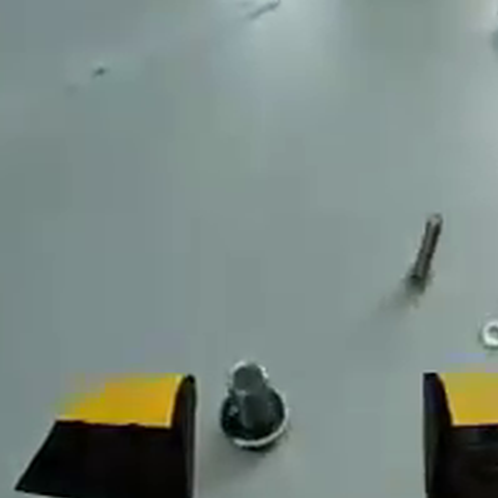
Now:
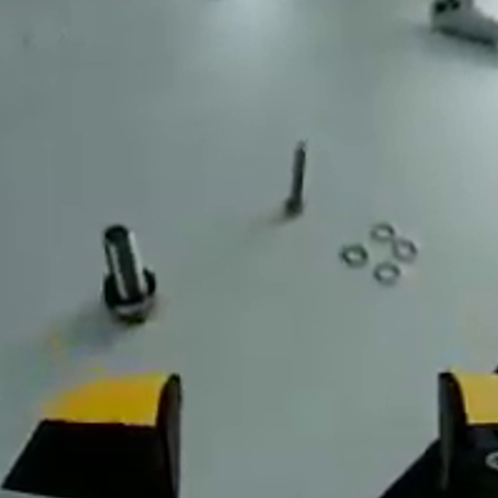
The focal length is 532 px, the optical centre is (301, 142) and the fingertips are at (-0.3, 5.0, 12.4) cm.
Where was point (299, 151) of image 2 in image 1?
[430, 223]
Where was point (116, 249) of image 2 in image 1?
[245, 387]
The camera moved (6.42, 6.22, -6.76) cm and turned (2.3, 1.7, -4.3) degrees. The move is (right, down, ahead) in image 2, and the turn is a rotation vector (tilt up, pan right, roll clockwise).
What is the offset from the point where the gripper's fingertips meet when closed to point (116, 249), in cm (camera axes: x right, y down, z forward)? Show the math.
Same point in image 1: (245, 387)
Lens distortion: too large to triangulate
Depth ~ 28.0 cm
Right of the camera ~ -10.4 cm
Down from the camera ~ 5.9 cm
From the fingertips = (right, down, depth) - fingertips = (-10.4, 5.9, 28.0) - (-0.3, 5.0, 12.4) = (-10.1, 0.9, 15.6) cm
If I closed now, would that point be between the fingertips? no
